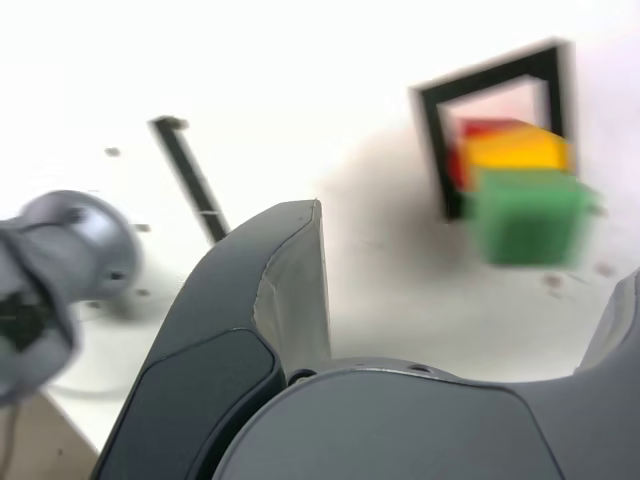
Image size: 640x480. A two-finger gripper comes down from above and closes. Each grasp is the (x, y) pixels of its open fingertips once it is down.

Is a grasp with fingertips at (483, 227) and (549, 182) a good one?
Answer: No

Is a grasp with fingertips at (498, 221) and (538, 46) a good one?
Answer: No

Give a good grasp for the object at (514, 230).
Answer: [[459, 254], [579, 149]]

